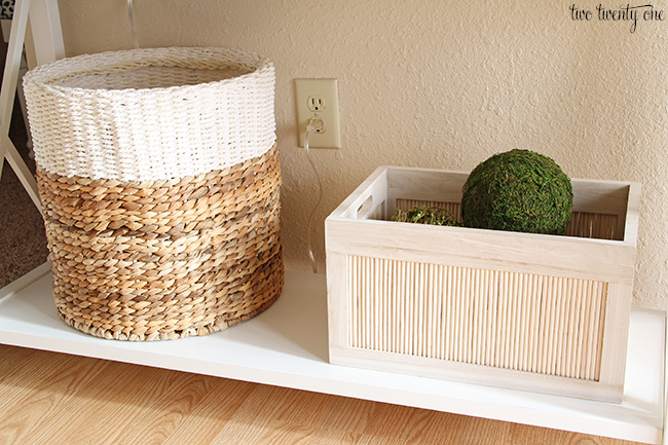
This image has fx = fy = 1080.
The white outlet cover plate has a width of 0.07 m.
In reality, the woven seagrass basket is 0.34 m wide.
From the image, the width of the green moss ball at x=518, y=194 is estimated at 0.15 m.
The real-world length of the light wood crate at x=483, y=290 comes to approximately 0.40 m.
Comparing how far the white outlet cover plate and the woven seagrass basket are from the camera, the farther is the white outlet cover plate.
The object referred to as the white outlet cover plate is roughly 0.11 m long.
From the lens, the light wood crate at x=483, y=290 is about 1.42 m away.
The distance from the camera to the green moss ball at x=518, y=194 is 1.44 m.
